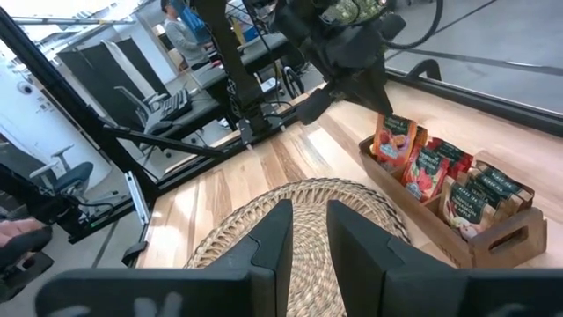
**What left/right and up/down correction puts the wooden tray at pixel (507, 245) dead ahead of the jaws, in cm? Round it. Return JSON. Positive means right and down.**
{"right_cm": 20, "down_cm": 11}

**How far should I advance the hand so its fingertips are level with the wooden tray, in cm? Round it. Return JSON.**
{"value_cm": 12}

